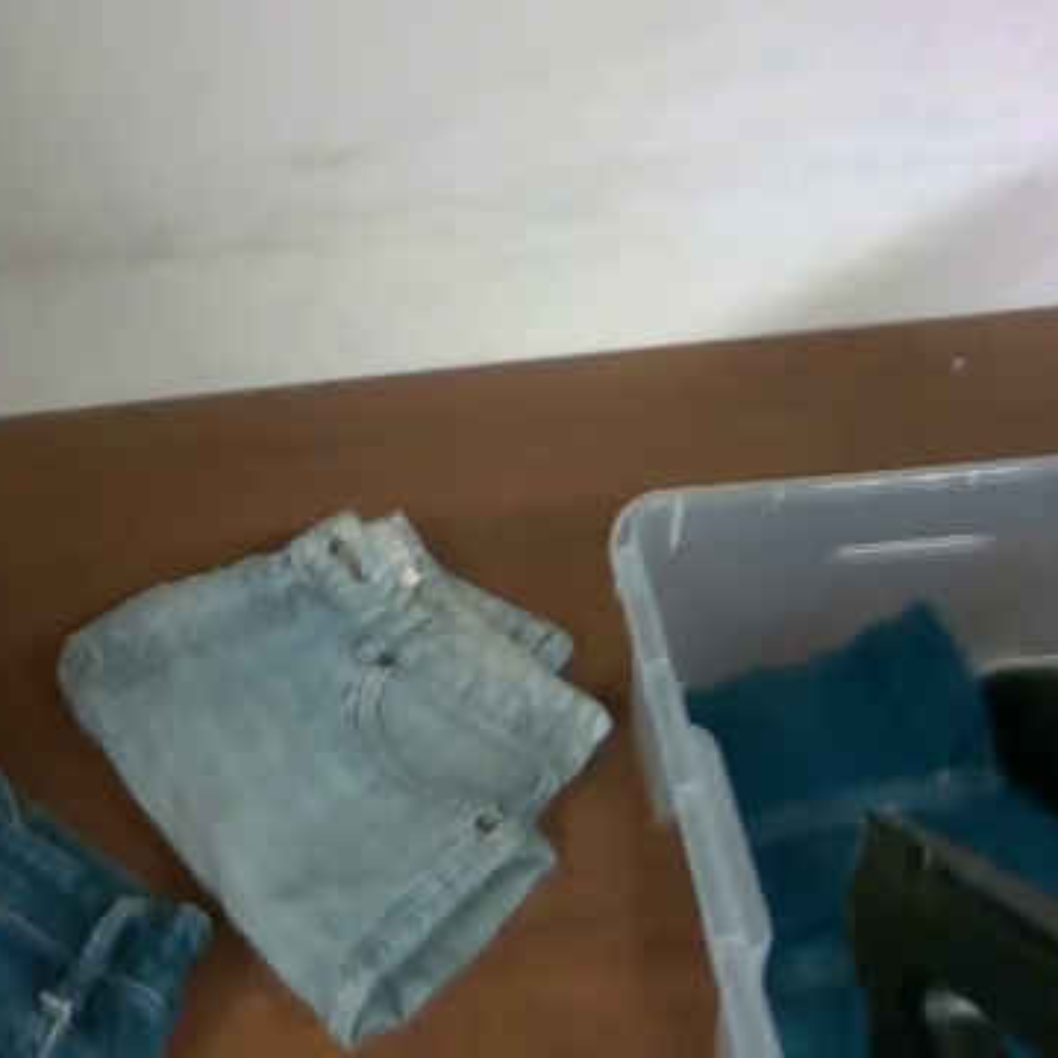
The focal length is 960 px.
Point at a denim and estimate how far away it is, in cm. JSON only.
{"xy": [342, 724], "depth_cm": 46.9}
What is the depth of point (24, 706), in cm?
53.3
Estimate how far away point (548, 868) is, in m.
0.437
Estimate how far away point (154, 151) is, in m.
0.576
